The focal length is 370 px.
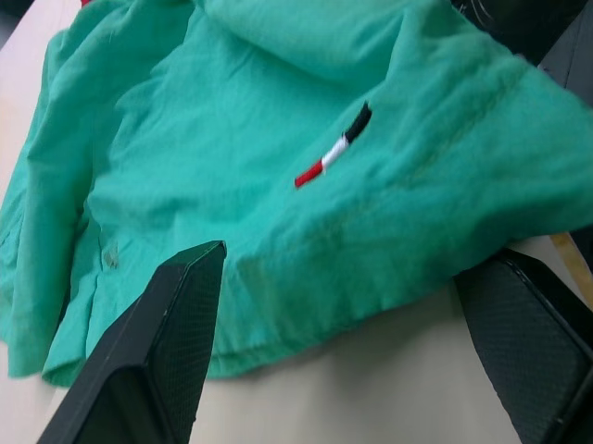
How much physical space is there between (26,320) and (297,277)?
172 mm

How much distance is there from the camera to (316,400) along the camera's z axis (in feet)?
0.365

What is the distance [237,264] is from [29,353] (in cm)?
15.7

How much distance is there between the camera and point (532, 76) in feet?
0.239

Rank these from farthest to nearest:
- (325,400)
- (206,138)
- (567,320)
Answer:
1. (206,138)
2. (325,400)
3. (567,320)

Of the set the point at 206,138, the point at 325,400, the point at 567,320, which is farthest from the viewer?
the point at 206,138

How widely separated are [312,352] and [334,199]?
6.1 cm

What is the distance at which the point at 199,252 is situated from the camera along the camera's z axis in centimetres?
8.3

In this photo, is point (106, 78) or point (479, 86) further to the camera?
point (106, 78)

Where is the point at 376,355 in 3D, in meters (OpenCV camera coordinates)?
(0.023, 0.039, 0.105)

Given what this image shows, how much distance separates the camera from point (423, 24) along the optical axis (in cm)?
8.2

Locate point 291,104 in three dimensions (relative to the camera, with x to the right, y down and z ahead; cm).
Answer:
(-0.2, -4.5, 14.1)

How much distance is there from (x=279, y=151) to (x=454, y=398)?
9.8cm

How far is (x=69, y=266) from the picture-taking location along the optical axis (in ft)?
0.676

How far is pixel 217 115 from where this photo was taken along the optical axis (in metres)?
0.168

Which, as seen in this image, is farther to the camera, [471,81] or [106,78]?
[106,78]

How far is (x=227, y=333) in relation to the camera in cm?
11.6

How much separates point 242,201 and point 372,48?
0.072 m

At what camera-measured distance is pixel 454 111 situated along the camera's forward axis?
0.074 m

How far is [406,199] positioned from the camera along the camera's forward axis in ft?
0.240

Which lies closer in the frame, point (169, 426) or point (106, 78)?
point (169, 426)

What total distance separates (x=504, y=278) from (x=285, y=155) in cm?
8.8

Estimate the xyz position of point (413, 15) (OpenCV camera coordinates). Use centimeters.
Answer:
(2.7, -4.8, 8.3)
